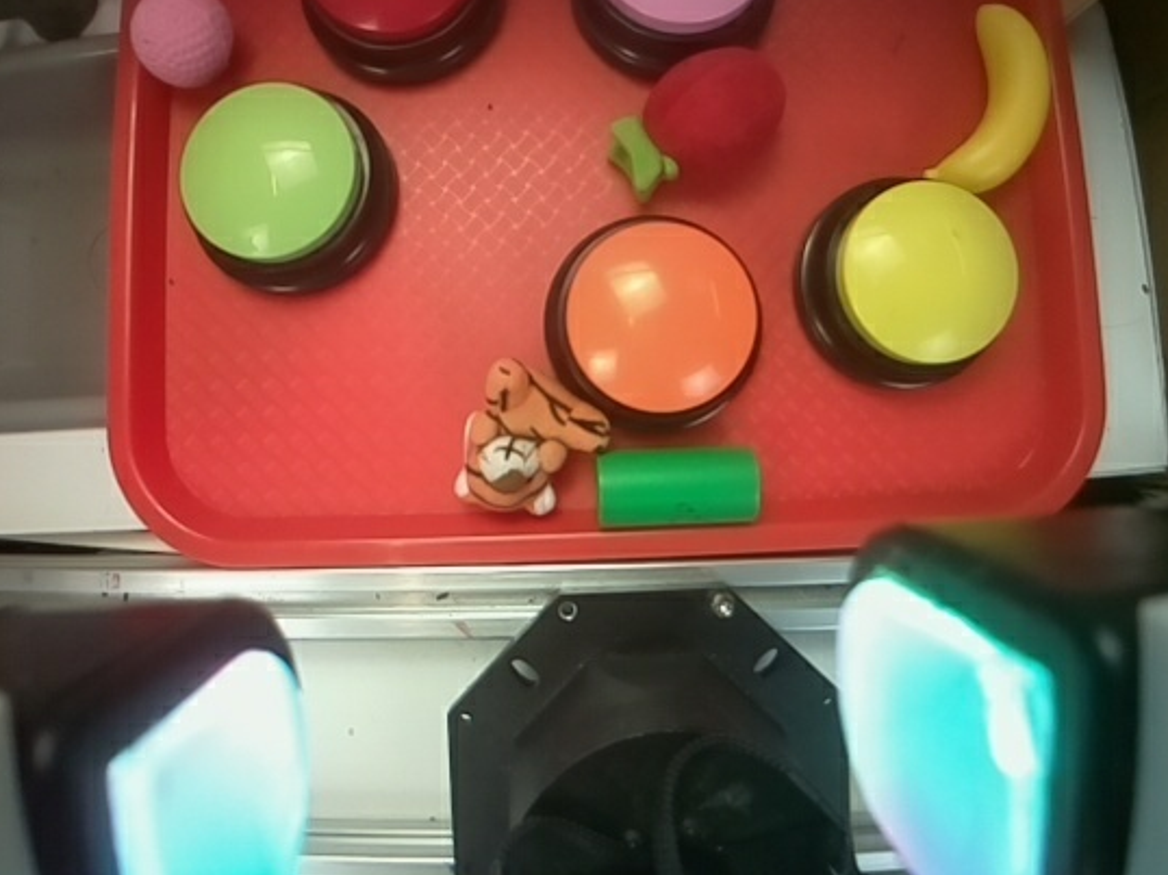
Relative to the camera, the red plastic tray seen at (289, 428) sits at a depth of 297 millimeters.
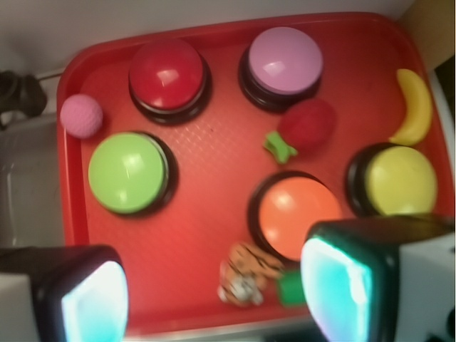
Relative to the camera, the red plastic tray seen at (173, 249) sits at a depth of 233 millimeters.
